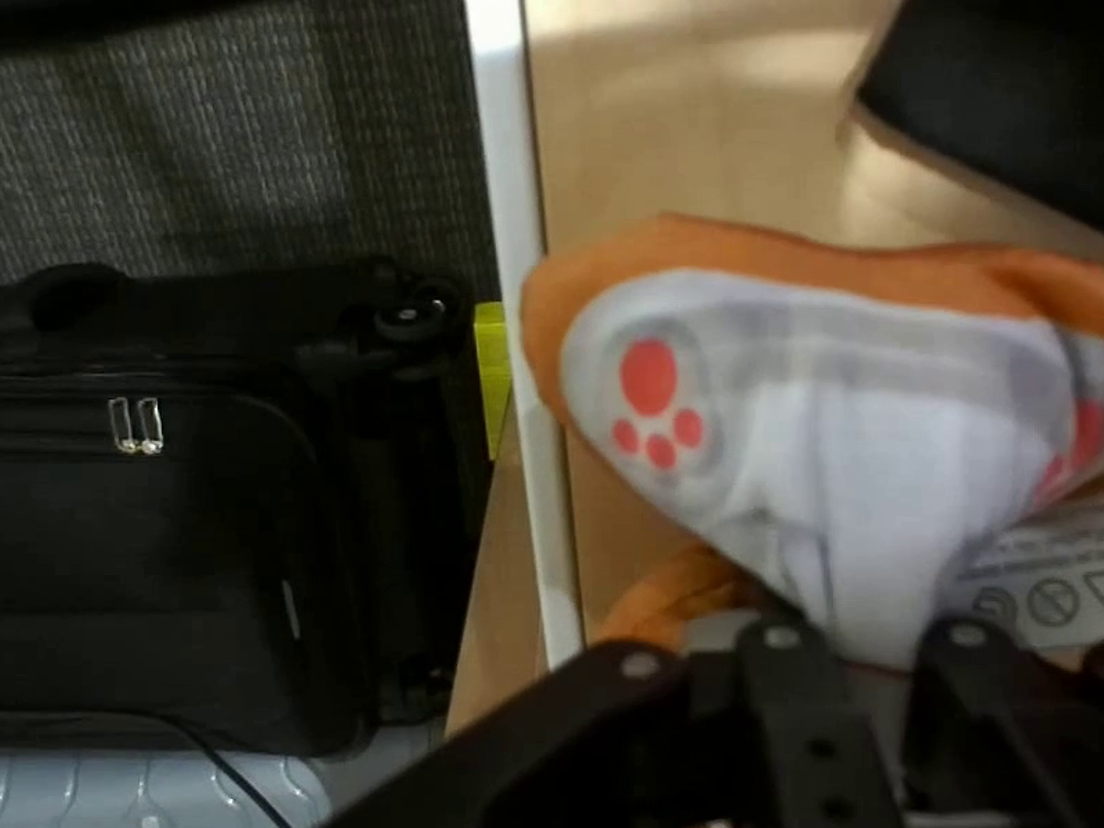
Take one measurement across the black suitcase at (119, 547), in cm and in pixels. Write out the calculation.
Real size: about 35.1 cm
Opposite edges: (113, 270), (123, 711)
Size in pixels = sqrt((123 - 113)^2 + (711 - 270)^2) = 441 px
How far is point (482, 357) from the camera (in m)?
0.768
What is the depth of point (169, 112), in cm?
80.6
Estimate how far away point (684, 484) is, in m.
0.140
